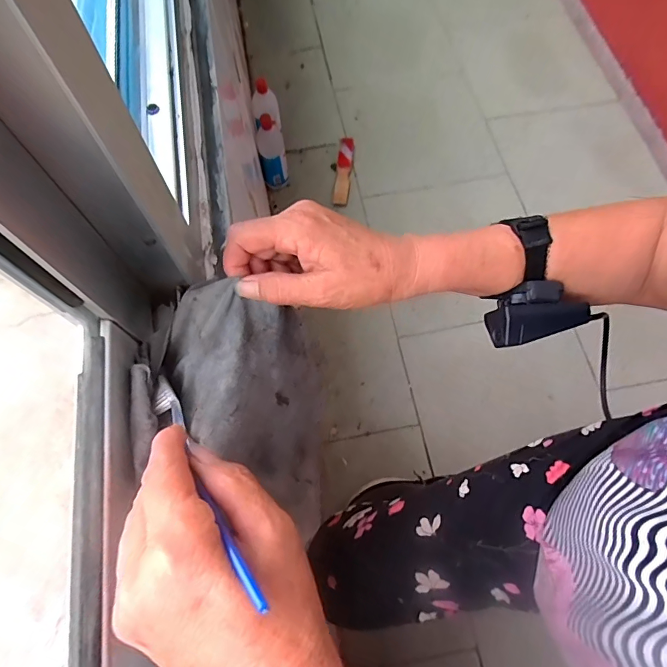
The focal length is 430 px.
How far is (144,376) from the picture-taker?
26.6 centimetres

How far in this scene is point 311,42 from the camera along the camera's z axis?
1.349m

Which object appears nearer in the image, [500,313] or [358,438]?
[500,313]

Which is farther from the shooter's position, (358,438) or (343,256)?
(358,438)

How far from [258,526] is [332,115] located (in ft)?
4.193

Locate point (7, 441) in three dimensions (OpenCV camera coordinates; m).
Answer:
(-0.875, 0.291, 1.151)

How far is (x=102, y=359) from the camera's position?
25.0 cm

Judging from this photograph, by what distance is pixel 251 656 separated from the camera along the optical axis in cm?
16.6

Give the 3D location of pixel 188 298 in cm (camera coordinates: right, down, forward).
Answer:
(-10.1, -2.5, 29.9)

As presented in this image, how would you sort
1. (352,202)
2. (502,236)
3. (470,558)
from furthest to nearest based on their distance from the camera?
(352,202)
(470,558)
(502,236)

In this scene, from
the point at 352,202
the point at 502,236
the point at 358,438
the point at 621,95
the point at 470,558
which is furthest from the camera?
the point at 621,95

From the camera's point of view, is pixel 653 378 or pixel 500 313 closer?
pixel 500 313

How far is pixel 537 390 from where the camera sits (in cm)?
98.4

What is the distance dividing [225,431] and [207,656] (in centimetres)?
12.7

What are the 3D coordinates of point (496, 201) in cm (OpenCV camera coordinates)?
(43.0, -34.8, 113.2)

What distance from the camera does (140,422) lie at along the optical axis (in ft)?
0.845

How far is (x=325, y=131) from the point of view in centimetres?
123.2

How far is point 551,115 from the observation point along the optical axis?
1.279m

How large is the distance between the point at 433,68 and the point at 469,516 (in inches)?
54.58

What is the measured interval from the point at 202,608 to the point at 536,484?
0.369 m

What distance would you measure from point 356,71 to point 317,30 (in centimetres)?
22.5

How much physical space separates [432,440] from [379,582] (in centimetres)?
51.1

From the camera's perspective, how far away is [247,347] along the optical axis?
297 millimetres
